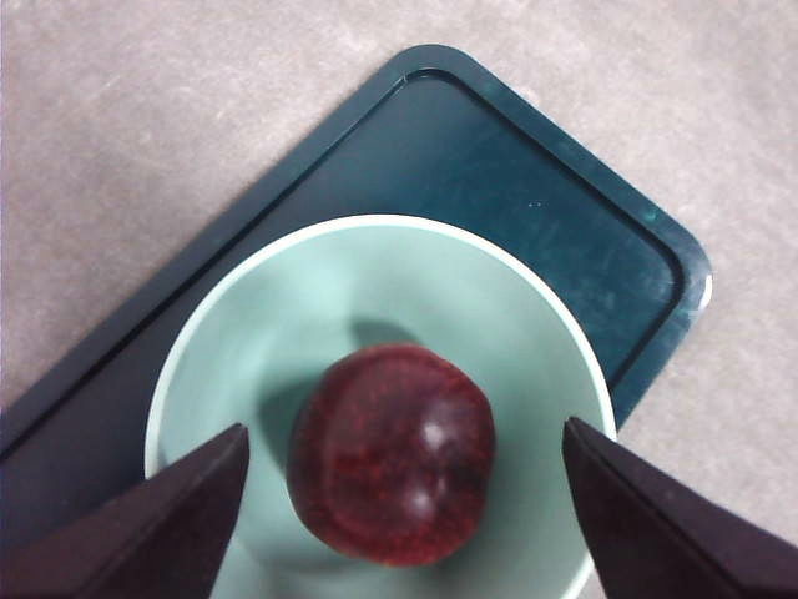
Q: Would you say the dark maroon plum is wider than 3cm?
A: yes
Q: What's the straight distance from the dark maroon plum near (x=393, y=456) over to the dark tray near (x=524, y=175)? Answer in a sentence.
A: The dark tray lies at a distance from the dark maroon plum of about 14.2cm.
Q: Could you estimate how far the dark maroon plum is from the camera? Answer in a sentence.
A: The dark maroon plum has a depth from the camera of 15.1cm.
Q: At what distance from the camera does the teal bowl appear? Answer in a sentence.
A: The depth of the teal bowl is 18.4cm.
